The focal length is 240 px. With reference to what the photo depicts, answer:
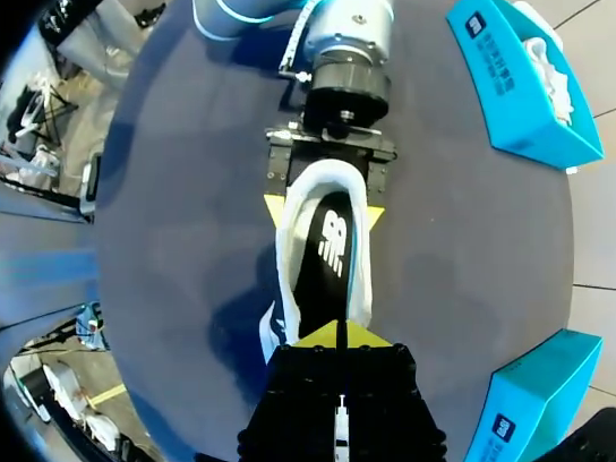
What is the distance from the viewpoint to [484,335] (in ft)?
0.913

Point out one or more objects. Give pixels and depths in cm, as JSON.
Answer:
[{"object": "dark insole", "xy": [331, 245], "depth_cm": 23.4}]

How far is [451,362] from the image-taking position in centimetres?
27.4

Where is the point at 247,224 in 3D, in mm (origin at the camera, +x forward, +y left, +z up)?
(271, 70, 7)

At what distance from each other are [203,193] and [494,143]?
17.60 inches

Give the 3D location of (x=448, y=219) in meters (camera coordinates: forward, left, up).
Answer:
(0.284, -0.191, 0.017)

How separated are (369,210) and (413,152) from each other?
0.128 meters

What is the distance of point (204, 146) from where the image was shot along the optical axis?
0.895ft

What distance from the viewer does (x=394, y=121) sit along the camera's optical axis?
28.8 cm

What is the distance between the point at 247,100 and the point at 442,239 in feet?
1.058

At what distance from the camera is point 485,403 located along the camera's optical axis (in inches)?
10.59

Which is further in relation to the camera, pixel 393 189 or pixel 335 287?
pixel 393 189

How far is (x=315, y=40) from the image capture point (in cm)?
18.7

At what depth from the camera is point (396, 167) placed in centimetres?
28.4

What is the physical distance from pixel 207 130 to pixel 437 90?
1.157 ft

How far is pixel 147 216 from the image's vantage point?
0.264m

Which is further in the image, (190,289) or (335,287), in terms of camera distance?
(190,289)
